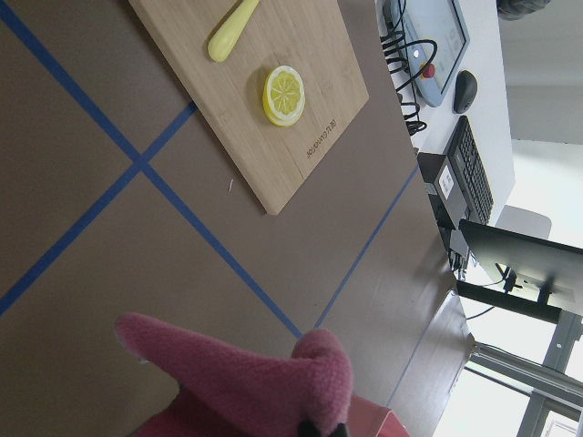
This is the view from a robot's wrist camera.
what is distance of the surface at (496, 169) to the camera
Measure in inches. 57.0 in, roughly.
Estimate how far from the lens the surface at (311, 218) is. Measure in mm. Looks like 601 mm.
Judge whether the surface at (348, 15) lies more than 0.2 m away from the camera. yes
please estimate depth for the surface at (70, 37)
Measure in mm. The surface at (70, 37) sits about 330 mm away.
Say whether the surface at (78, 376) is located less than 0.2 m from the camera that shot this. no
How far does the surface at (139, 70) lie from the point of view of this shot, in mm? Roughly 376 mm from the viewpoint.
